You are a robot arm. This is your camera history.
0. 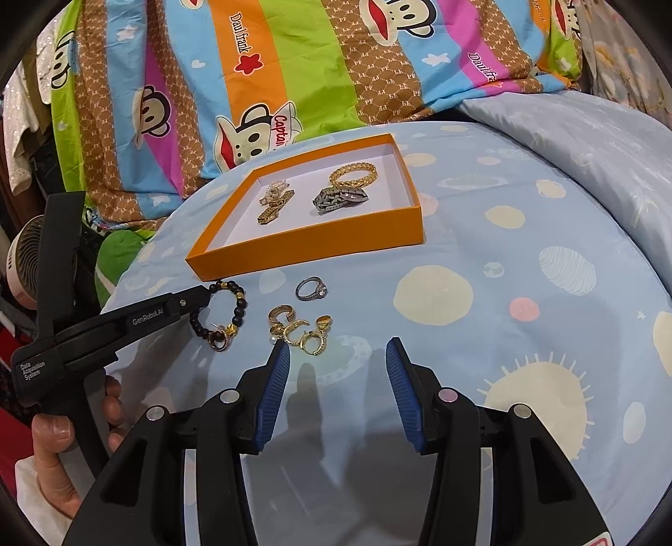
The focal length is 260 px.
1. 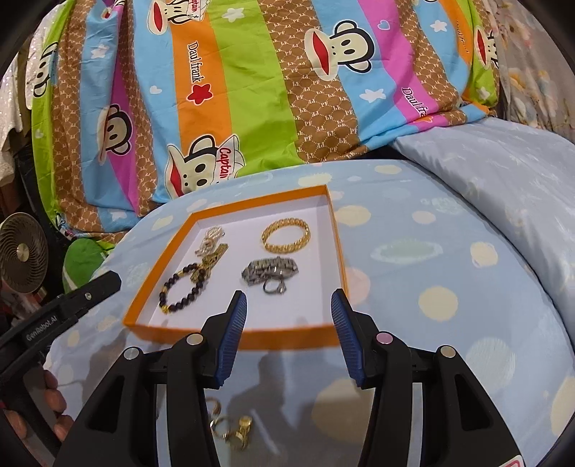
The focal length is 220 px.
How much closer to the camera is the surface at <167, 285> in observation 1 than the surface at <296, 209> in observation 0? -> 4.4 cm.
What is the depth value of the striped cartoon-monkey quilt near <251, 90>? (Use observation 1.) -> Approximately 44.6 cm.
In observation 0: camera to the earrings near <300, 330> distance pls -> Approximately 15.9 cm.
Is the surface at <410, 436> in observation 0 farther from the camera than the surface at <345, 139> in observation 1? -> No.
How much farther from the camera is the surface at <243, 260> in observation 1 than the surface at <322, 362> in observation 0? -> 10.6 cm.
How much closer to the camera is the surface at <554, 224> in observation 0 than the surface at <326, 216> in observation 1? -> 12.1 cm.
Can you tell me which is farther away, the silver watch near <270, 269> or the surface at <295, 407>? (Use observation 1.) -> The silver watch near <270, 269>.
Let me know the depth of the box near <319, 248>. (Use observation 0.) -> Approximately 19.1 cm.
